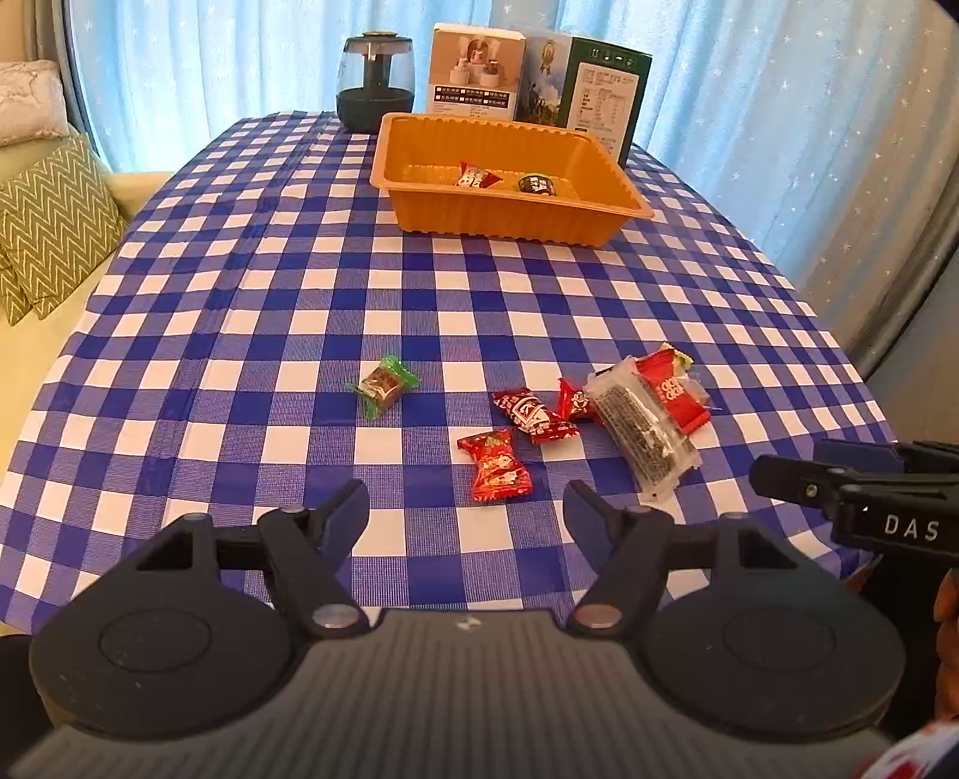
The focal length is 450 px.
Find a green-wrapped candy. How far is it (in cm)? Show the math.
Location: (384, 384)
Opposite edges: (371, 370), (395, 402)
Apparent span = √((395 − 371)² + (402 − 370)²) = 40 px
Actual span ≈ 2.5 cm
Distance = focal length × actual span ÷ apparent span = 450 × 2.5 ÷ 40 = 28.1 cm
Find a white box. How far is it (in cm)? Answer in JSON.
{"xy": [477, 72], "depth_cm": 54.1}
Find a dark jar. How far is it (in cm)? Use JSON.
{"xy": [375, 84], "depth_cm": 58.2}
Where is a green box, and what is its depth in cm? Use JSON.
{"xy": [600, 90], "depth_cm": 50.2}
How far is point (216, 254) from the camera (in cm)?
36.8
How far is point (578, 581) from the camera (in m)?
0.215
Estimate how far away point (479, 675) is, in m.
0.048
